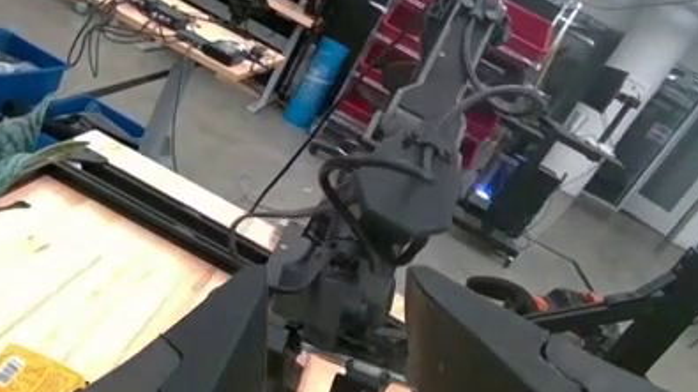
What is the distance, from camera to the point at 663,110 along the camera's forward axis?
4876 millimetres

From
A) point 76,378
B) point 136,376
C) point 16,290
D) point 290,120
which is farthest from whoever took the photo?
point 290,120

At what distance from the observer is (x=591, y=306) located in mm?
688

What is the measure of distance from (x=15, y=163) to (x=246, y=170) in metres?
3.055

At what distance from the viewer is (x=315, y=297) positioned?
14.39 inches

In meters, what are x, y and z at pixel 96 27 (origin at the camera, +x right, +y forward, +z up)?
(-0.883, 1.907, 0.590)

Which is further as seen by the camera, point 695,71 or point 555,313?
point 695,71

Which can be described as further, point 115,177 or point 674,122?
point 674,122

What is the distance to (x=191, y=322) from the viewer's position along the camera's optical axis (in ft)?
0.255

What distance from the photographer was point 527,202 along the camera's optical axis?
13.222 ft

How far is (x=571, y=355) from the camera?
72mm

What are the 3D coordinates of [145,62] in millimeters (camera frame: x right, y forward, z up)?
(-1427, 3871, 935)

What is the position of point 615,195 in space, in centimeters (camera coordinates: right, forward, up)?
(223.8, 509.7, 0.8)

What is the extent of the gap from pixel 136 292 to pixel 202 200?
0.833ft

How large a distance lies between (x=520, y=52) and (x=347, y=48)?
4.247 ft

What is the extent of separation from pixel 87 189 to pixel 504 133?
145.93 inches

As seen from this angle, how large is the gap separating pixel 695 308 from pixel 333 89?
12.258 ft

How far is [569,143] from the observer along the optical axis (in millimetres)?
3869

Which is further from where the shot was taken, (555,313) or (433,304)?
(555,313)

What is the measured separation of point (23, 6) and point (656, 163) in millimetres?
4937

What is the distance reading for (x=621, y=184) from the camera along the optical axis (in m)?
5.075

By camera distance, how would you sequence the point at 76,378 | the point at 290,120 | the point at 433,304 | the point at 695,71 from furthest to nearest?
the point at 695,71, the point at 290,120, the point at 76,378, the point at 433,304

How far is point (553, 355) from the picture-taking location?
0.236ft
